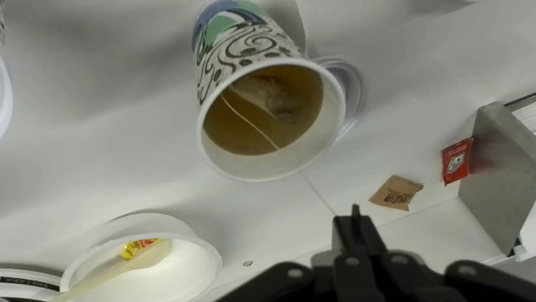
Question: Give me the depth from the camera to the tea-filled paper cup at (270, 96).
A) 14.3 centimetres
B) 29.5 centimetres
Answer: B

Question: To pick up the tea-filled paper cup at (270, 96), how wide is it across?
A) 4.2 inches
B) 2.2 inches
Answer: A

